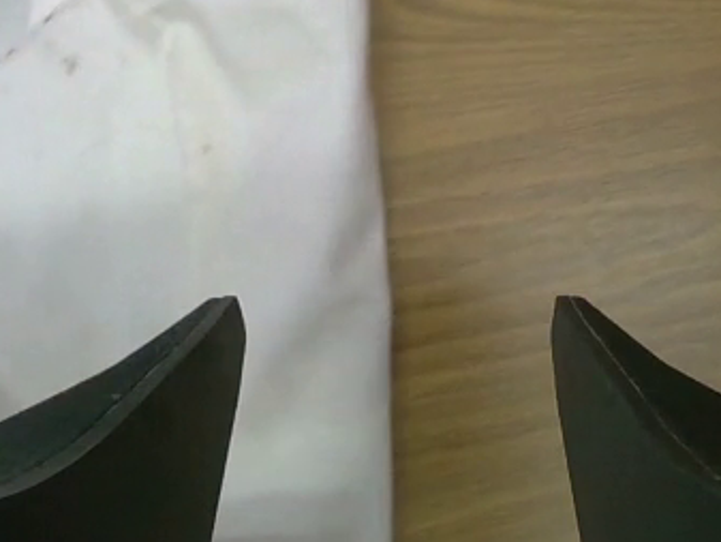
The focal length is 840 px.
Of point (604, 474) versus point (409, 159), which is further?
point (409, 159)

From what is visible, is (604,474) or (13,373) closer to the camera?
(604,474)

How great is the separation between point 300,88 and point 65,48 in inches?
2.55

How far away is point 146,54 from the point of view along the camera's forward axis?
228mm

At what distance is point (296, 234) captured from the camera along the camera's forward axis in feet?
0.741

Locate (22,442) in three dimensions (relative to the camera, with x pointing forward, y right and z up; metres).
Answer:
(0.091, -0.035, -0.017)

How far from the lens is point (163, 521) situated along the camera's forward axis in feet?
0.363

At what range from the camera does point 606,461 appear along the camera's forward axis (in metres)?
0.107

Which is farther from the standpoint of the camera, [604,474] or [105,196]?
[105,196]

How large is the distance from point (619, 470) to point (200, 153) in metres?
0.159

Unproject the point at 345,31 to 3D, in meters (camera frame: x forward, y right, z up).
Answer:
(0.223, -0.004, 0.064)

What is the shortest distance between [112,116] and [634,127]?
0.142 m

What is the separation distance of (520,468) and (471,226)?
2.58 inches

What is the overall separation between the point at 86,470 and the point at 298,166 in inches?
5.78

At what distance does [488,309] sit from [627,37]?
0.084 m

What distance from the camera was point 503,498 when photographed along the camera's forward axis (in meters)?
0.225

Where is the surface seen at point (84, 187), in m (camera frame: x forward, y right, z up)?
(0.229, -0.073, 0.023)

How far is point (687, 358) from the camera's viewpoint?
22.3cm

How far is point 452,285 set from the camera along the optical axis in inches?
8.90

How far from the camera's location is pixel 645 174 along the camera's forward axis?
223mm

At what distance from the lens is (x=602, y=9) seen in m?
0.224
